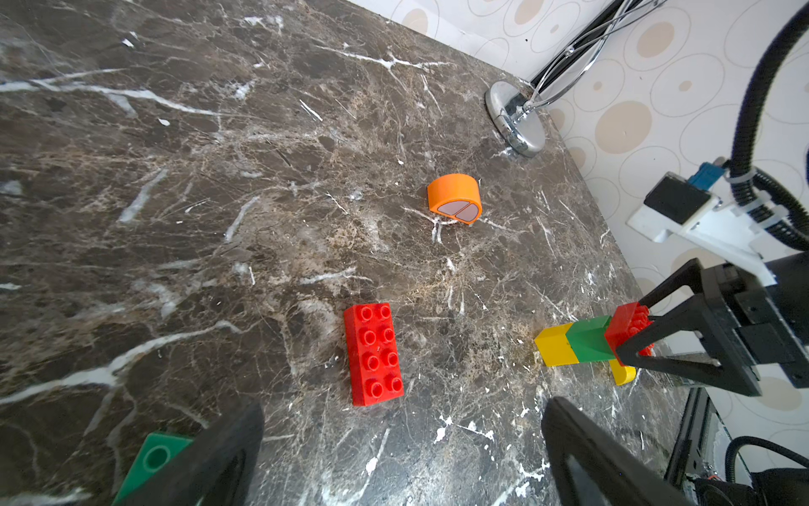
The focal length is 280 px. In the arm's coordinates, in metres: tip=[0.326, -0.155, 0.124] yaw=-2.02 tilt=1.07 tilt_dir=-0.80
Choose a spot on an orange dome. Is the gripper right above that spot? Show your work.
Orange dome: at (454, 197)
Going straight down, the gripper lands at: (304, 416)
Gap right in the image: about 0.120 m
Gap up in the image: about 0.193 m
Image right, in the arm's axes = (cos(yaw), sin(yaw)) = (cos(-2.02), sin(-2.02)) = (-0.434, -0.901)
Image up, in the arm's axes = (-sin(yaw), cos(yaw)) = (0.901, -0.434)
Move = gap right * image right + gap up * image up = 0.120 * (-0.434, -0.901) + 0.193 * (0.901, -0.434) = (0.122, -0.192) m
Target = tip + move = (0.326, -0.155) + (0.122, -0.192) = (0.448, -0.347) m
Length of the move = sqrt(0.122^2 + (-0.192)^2) = 0.227 m
Lined up (within 0.02 m)? 0.227 >= 0.02, so no
